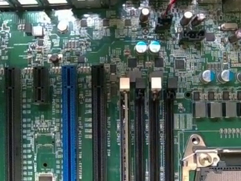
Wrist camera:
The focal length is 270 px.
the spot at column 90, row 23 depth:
200 mm
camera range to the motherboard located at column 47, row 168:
191 mm
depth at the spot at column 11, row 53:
198 mm
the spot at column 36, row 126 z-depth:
194 mm
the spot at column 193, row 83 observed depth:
196 mm
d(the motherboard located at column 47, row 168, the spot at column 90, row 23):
110 mm
